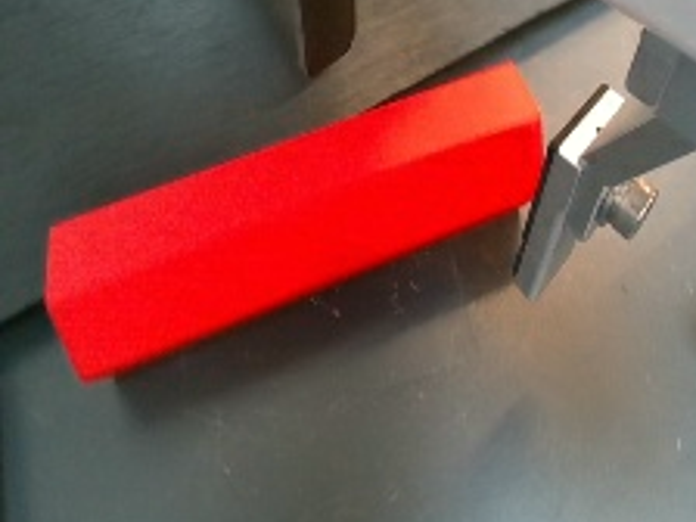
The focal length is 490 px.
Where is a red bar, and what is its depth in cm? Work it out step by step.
Pixel: (138, 278)
Opposite edges: (49, 313), (539, 125)
Size in the image = sqrt((539 - 49)^2 + (313 - 125)^2) = 525 px
True size: about 14.7 cm
Depth = focal length * true size / size in the image = 490 * 14.7 / 525 = 13.7 cm
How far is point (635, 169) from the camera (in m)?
0.097
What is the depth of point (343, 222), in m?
0.146
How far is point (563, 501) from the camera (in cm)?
13.7
